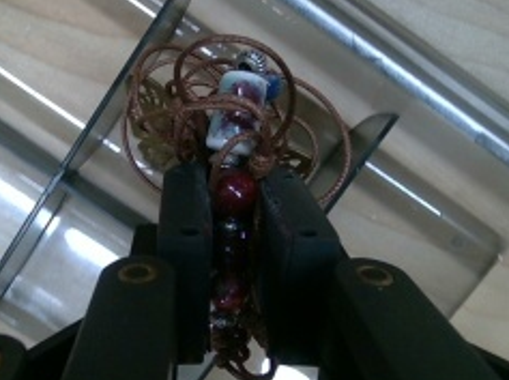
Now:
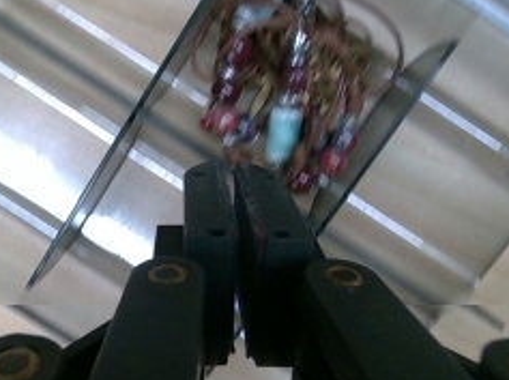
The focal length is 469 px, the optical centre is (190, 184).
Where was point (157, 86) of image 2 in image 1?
[88, 139]
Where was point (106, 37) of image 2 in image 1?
[33, 89]
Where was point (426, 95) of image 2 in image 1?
[371, 161]
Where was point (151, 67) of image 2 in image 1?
[82, 121]
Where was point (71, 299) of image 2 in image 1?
out of view
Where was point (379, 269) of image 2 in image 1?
hidden
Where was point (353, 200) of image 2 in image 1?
hidden
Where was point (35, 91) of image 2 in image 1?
out of view
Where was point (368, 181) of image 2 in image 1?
hidden
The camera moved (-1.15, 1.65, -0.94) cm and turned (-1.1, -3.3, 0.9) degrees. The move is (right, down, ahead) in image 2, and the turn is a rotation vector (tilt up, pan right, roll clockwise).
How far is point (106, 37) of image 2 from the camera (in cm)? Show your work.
Match in image 1: (33, 89)
Lens distortion: small
Corrected for the turn = (33, 89) rotated by (1.1, 3.3, -0.9) degrees = (60, 84)
Parallax in y = 84 − 37 = 47 px
Pixels from centre = 84 − 184 = -100 px
Depth = (focal length × move down − pixels from centre × move ahead) ÷ parallax = (469 × 1.65 − (-100) × (-0.94)) ÷ 47 = (773.85 − 94) ÷ 47 = 679.85 ÷ 47 = 14.5 cm
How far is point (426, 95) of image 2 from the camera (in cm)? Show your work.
Match in image 1: (371, 161)
Lens distortion: small
Corrected for the turn = (371, 161) rotated by (1.1, 3.3, -0.9) degrees = (403, 148)
Parallax in y = 148 − 95 = 53 px
Pixels from centre = 148 − 184 = -36 px
Depth = (focal length × move down − pixels from centre × move ahead) ÷ parallax = (469 × 1.65 − (-36) × (-0.94)) ÷ 53 = (773.85 − 33.84) ÷ 53 = 740.01 ÷ 53 = 14.0 cm
